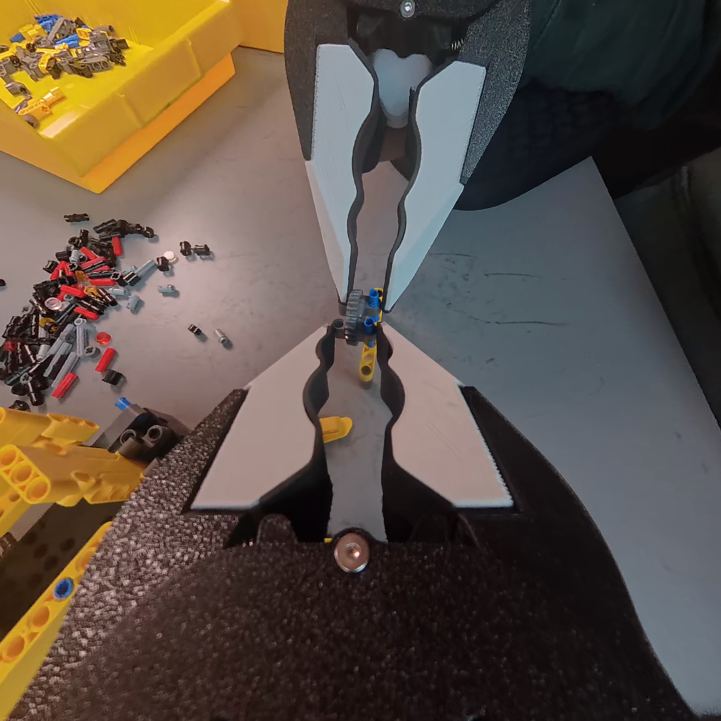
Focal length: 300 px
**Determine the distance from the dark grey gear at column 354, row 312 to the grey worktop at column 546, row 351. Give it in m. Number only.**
0.124

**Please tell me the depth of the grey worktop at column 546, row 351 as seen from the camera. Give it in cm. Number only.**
18.5

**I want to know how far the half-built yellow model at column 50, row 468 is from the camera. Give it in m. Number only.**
0.094

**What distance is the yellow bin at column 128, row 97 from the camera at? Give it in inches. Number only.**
8.7

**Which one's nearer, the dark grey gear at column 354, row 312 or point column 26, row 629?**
point column 26, row 629

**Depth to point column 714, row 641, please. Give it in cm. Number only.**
13.2

